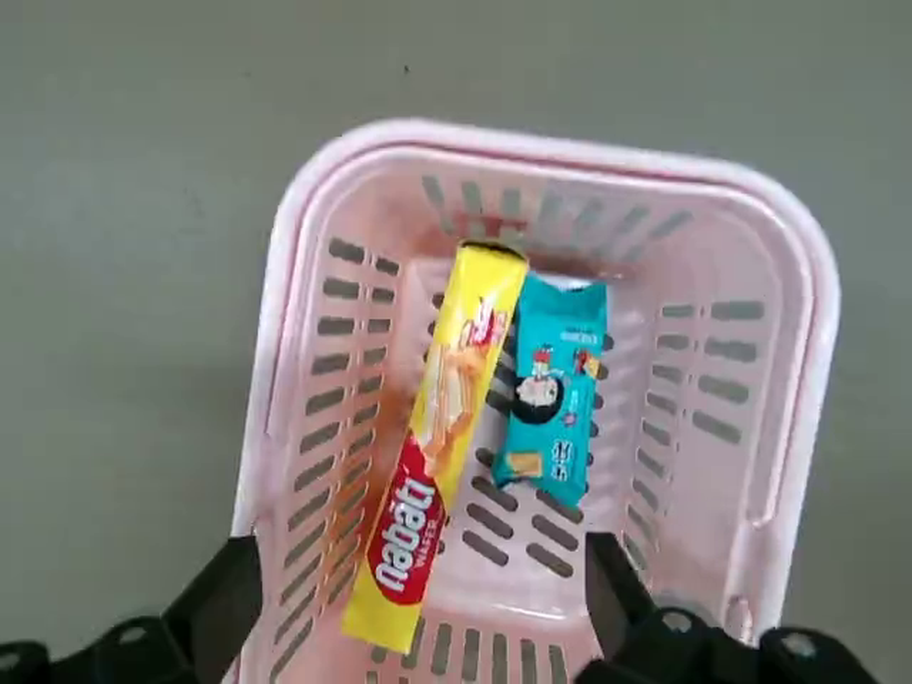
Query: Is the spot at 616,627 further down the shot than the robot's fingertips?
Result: yes
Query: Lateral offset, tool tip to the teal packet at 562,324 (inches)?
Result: 2.6 right
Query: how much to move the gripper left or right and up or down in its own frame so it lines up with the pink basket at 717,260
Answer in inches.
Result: 4.7 right, then 3.2 up
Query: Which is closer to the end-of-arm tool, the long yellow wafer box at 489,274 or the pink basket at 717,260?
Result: long yellow wafer box
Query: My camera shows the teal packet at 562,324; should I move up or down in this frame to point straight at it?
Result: up
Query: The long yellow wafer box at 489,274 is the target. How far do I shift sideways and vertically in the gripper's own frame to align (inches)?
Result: 0.9 right, then 2.9 up
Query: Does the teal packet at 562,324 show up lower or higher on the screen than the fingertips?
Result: higher
